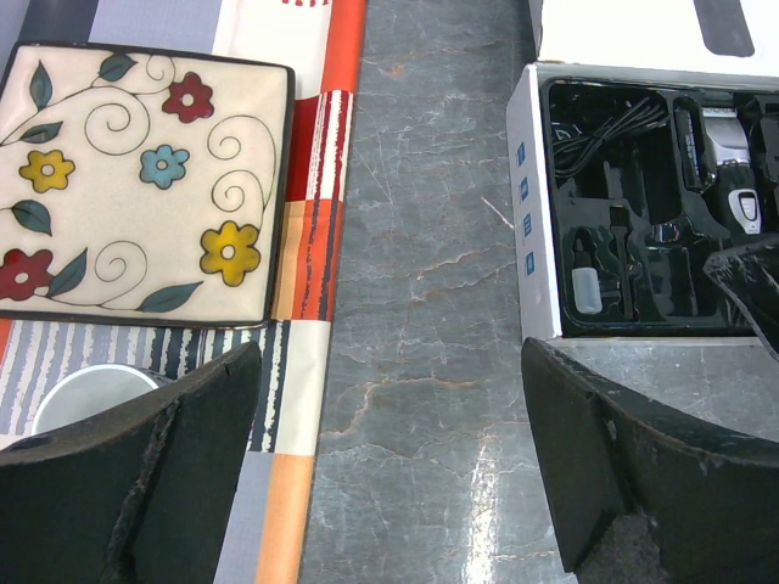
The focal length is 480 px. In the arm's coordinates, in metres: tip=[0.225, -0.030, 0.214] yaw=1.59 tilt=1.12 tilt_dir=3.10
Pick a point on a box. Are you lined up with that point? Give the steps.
Box: pixel (670, 43)
Spot straight below the gripper: (363, 386)
Error right in the image ≈ 0.236 m
Error up in the image ≈ 0.262 m
Image right, in the arm's axes = (cos(yaw), sin(yaw)) = (cos(1.59), sin(1.59)) = (-0.019, 1.000)
Image up, in the arm's axes = (-sin(yaw), cos(yaw)) = (-1.000, -0.019)
Move = error right * image right + error up * image up = 0.236 * (-0.019, 1.000) + 0.262 * (-1.000, -0.019) = (-0.266, 0.231) m
Goal = tip + move = (0.225, -0.030) + (-0.266, 0.231) = (-0.041, 0.201) m
Distance to move = sqrt((-0.266)^2 + 0.231^2) = 0.352 m
Lined up (within 0.02 m)? 0.352 >= 0.02, so no
